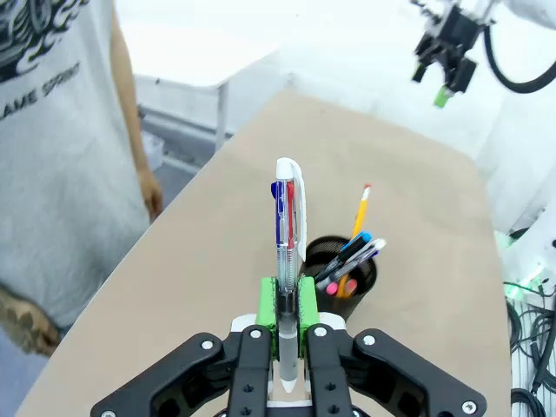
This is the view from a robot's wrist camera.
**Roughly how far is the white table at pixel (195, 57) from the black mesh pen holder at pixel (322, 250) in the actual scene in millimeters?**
889 millimeters

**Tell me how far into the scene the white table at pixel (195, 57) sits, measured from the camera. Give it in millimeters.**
953 millimeters

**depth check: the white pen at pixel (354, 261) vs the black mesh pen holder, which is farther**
The black mesh pen holder

